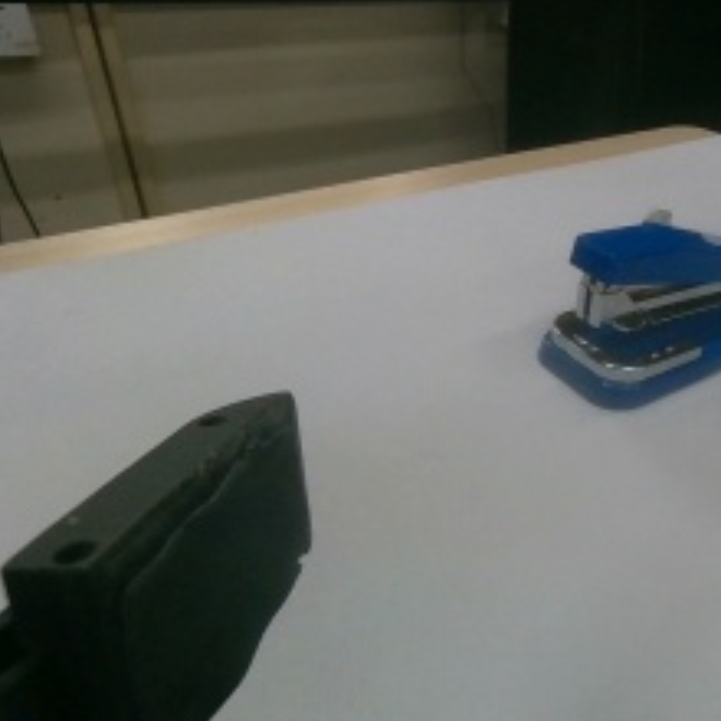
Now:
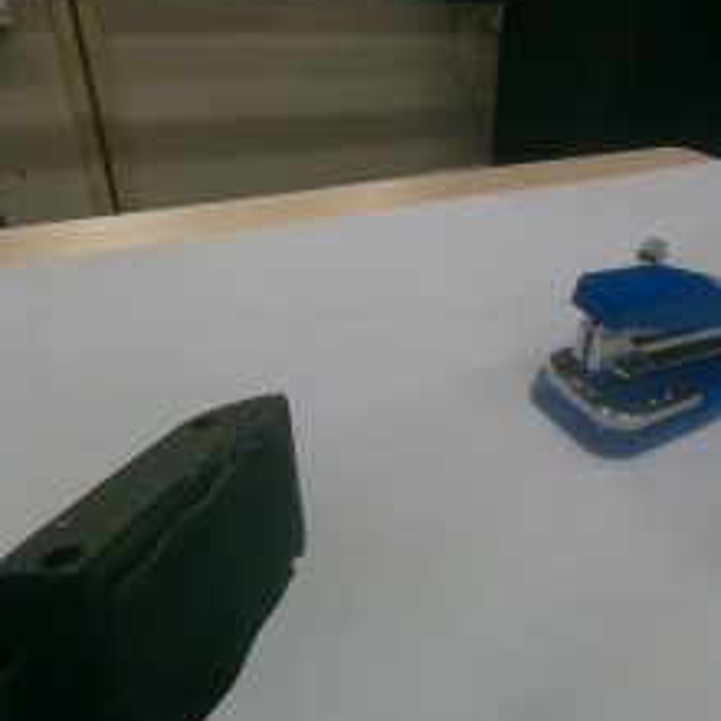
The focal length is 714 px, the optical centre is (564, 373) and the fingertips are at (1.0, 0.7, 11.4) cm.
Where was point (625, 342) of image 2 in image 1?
[623, 298]
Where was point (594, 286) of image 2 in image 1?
[590, 245]
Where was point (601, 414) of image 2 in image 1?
[605, 368]
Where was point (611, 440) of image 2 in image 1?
[615, 393]
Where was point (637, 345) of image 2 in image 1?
[637, 302]
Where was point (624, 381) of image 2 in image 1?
[626, 337]
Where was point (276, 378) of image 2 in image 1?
[295, 359]
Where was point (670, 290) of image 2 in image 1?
[665, 245]
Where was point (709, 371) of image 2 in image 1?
[711, 326]
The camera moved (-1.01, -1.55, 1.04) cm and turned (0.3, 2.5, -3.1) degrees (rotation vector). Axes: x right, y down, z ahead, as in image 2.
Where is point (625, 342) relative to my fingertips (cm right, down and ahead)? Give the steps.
Same point in image 1: (623, 298)
Lens distortion: small
Without the rotation = (623, 298) rotated by (-0.3, -2.5, 3.1) degrees = (596, 304)
Disparity in y = 304 - 342 = -38 px
Pixels from centre = 304 - 373 = -69 px
Depth = (focal length * move down - pixels from centre * move ahead) / disparity = (714 * (-1.55) - (-69) * 1.04) / (-38) = (-1106.7 - (-71.76)) / (-38) = -1034.94 / (-38) = 27.2 cm
Right of the camera = (x - centre x) * depth / focal length = (625 - 564) * 27.2 / 714 = 2.3 cm
Down from the camera = (y - centre y) * depth / focal length = (342 - 373) * 27.2 / 714 = -1.2 cm
Offset = (right, down, depth) - fingertips = (2.3, -1.2, 27.2) - (1.0, 0.7, 11.4) = (1.3, -1.9, 15.8) cm
Between the fingers? no
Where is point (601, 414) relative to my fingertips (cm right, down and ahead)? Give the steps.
Same point in image 1: (605, 368)
Lens distortion: small
Without the rotation = (605, 368) rotated by (-0.3, -2.5, 3.1) degrees = (574, 373)
Disparity in y = 373 - 414 = -41 px
Pixels from centre = 373 - 373 = 0 px
Depth = (focal length * move down - pixels from centre * move ahead) / disparity = (714 * (-1.55) - 0 * 1.04) / (-41) = (-1106.7 - 0) / (-41) = -1106.7 / (-41) = 27.0 cm
Right of the camera = (x - centre x) * depth / focal length = (601 - 564) * 27.0 / 714 = 1.4 cm
Down from the camera = (y - centre y) * depth / focal length = (414 - 373) * 27.0 / 714 = 1.6 cm
Offset = (right, down, depth) - fingertips = (1.4, 1.6, 27.0) - (1.0, 0.7, 11.4) = (0.4, 0.9, 15.6) cm
Between the fingers? no
